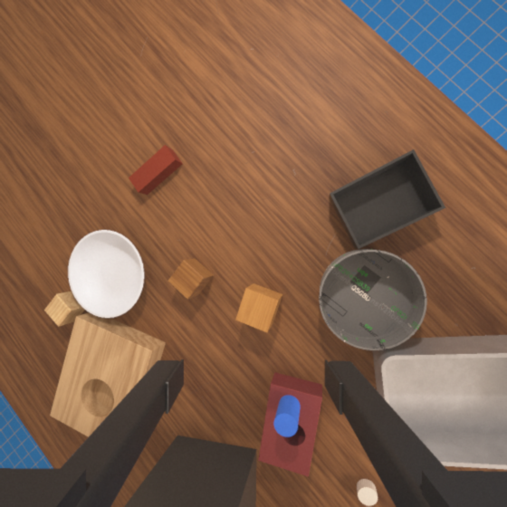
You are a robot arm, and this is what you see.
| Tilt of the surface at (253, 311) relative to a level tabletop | 0° |
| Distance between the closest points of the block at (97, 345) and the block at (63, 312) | 12 mm |
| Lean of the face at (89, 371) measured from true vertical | 90° |
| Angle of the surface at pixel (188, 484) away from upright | 0° |
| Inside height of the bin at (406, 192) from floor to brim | 32 mm |
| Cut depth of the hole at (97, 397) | 24 mm |
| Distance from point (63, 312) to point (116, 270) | 91 mm |
